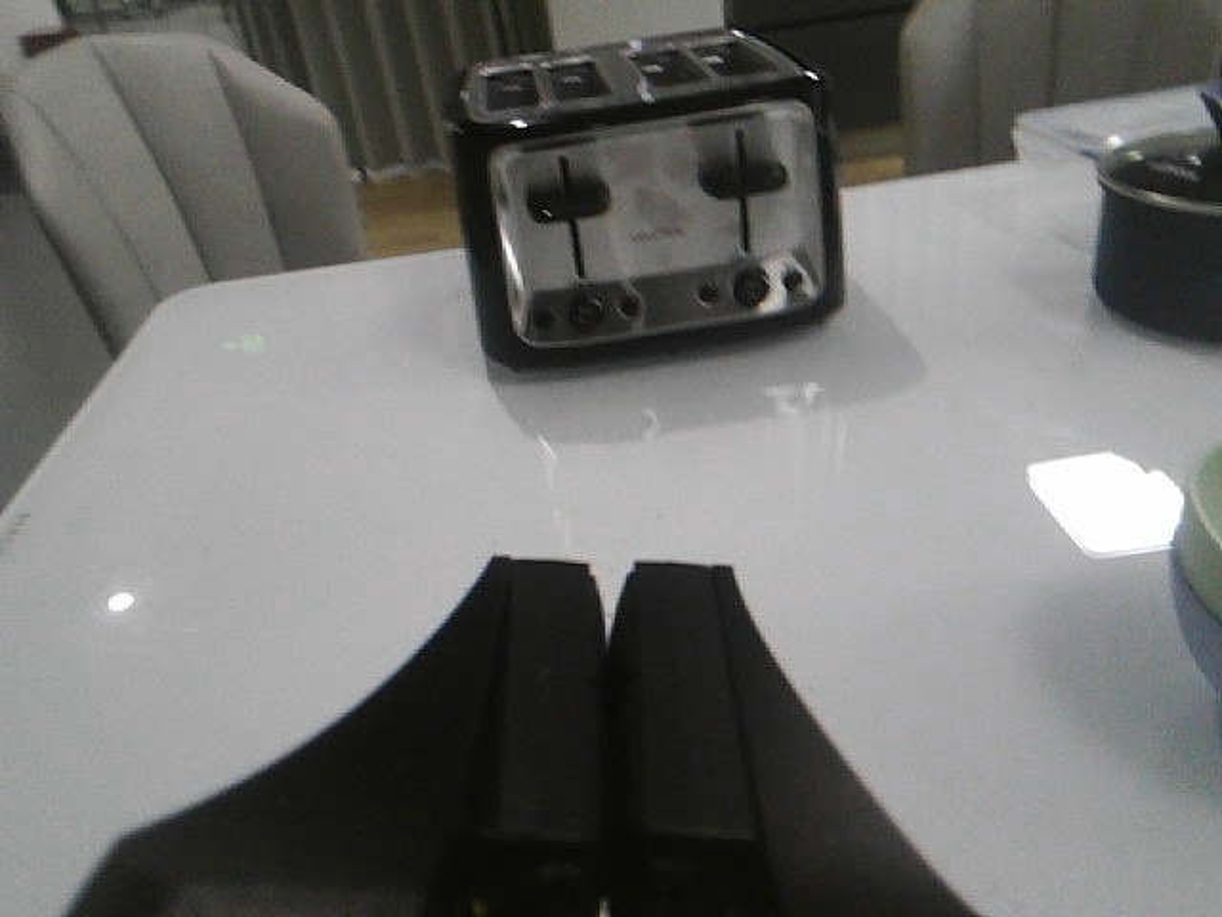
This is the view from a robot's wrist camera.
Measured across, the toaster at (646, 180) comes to 24.6 centimeters.
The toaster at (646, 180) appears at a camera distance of 61.0 centimeters.
